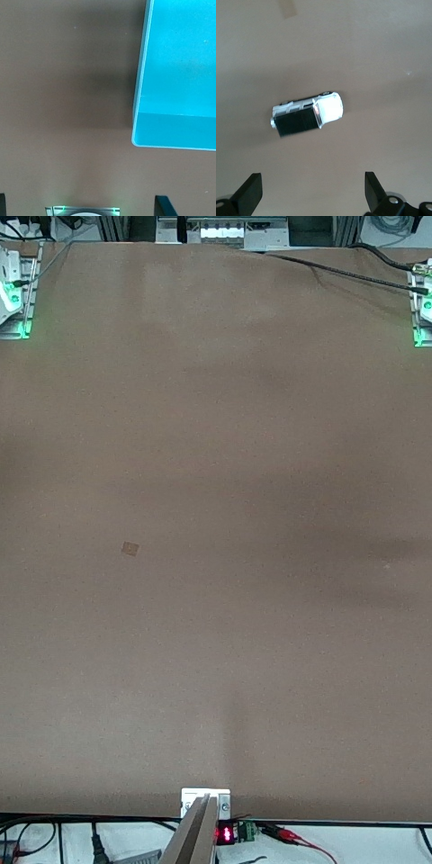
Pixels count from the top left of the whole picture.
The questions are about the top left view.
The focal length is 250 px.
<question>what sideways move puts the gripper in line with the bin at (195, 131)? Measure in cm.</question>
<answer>right by 19.3 cm</answer>
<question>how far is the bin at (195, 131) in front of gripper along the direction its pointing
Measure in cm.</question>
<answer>30.2 cm</answer>
